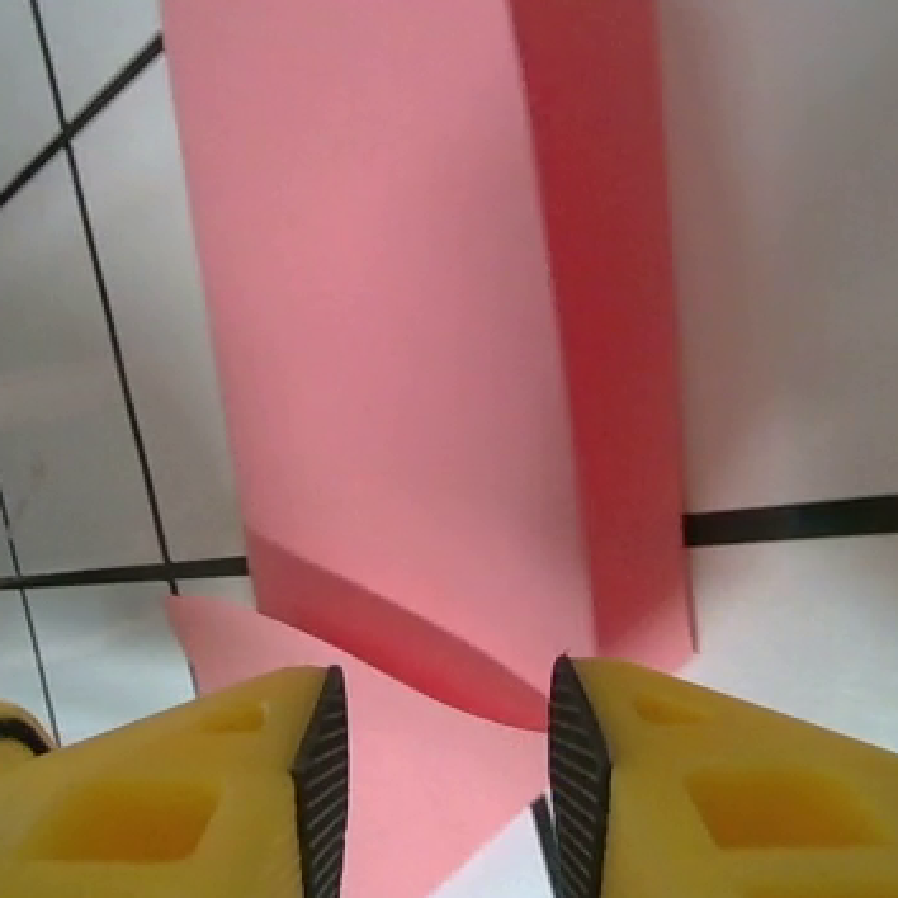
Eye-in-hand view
In the gripper's forward direction, the gap from the tips to the pink paper at (442, 777) measures 1.7 inches.
